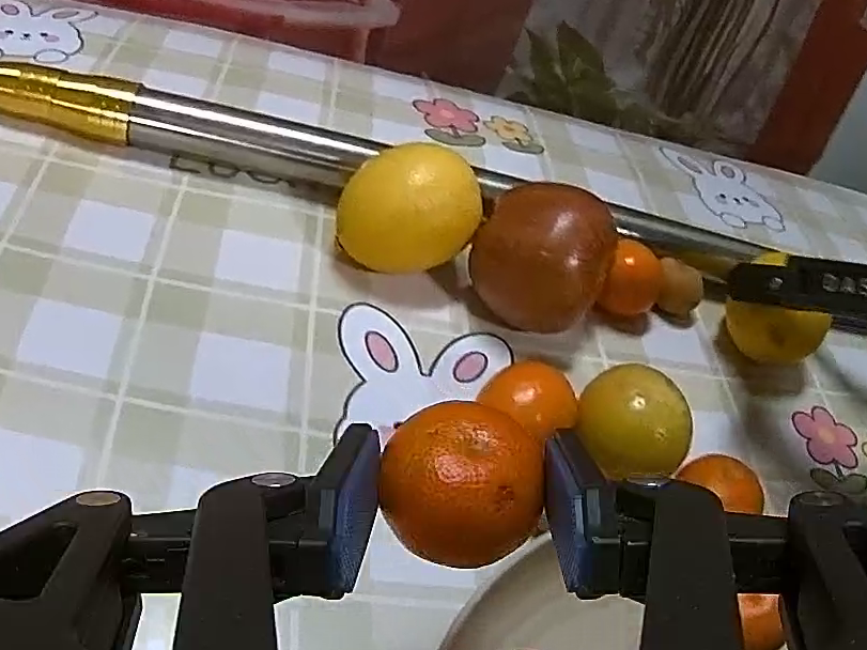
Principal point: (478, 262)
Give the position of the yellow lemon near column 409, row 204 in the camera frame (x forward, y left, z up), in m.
(0.315, 0.018, 0.019)
